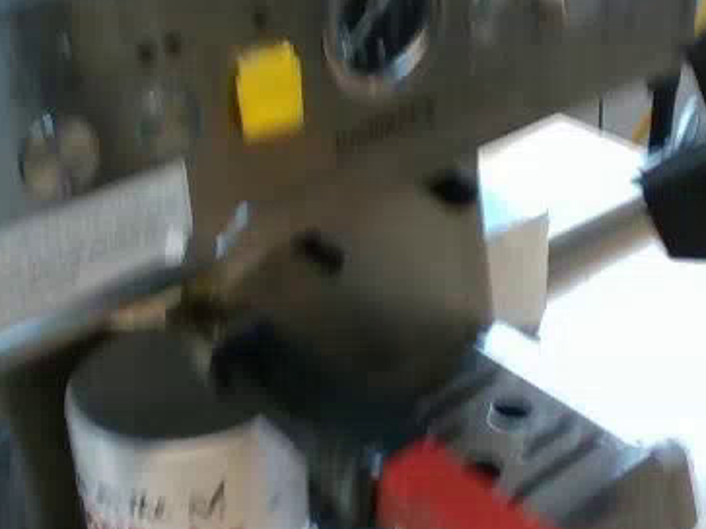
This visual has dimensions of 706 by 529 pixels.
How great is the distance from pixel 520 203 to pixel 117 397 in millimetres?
318

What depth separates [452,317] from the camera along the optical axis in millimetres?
586

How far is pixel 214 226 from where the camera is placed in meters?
0.326

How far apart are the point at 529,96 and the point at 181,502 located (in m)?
0.181

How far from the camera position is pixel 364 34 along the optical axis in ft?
1.102

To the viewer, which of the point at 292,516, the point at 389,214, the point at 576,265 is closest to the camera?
the point at 292,516

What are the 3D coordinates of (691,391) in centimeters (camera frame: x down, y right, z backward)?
(7.0, 18.6, -65.0)

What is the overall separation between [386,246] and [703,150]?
297 millimetres

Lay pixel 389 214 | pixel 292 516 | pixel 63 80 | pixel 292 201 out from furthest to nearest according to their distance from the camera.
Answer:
pixel 389 214 > pixel 292 516 > pixel 292 201 > pixel 63 80

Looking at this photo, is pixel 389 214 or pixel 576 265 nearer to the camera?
pixel 389 214

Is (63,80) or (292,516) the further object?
(292,516)

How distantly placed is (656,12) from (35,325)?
249 millimetres

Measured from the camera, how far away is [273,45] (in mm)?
315

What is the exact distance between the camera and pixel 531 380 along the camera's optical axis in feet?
1.865

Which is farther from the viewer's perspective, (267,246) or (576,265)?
(576,265)

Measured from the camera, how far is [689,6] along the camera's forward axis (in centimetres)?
43.7

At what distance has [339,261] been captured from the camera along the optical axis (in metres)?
0.434

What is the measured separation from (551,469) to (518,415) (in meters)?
0.043

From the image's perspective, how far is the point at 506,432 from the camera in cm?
53.4

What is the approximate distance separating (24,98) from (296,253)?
18.5cm

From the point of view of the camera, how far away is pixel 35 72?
0.272 meters

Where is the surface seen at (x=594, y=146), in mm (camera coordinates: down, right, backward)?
(-92, 188, -914)

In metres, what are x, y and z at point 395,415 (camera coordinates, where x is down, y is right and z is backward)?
(0.041, 0.012, -0.323)
